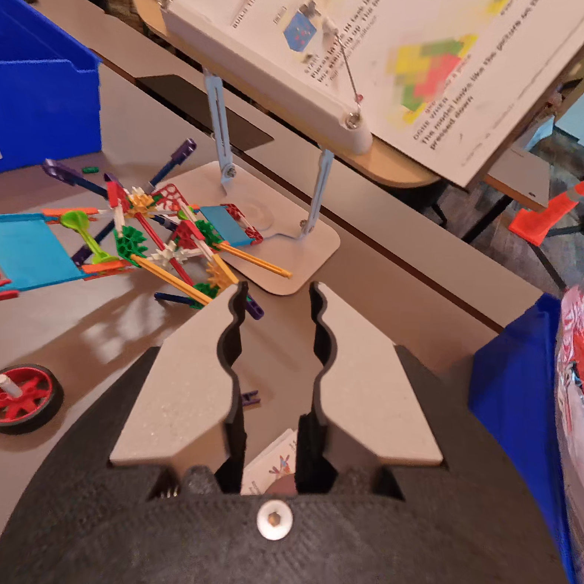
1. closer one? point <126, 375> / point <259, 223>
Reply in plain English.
Comparing point <126, 375> and point <259, 223>, the smaller distance from the camera belongs to point <126, 375>.
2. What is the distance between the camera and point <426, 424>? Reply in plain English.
Point <426, 424> lies at roughly 6.9 cm from the camera.
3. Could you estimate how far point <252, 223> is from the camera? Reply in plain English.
Relative to the camera, point <252, 223> sits at a depth of 38.4 cm.
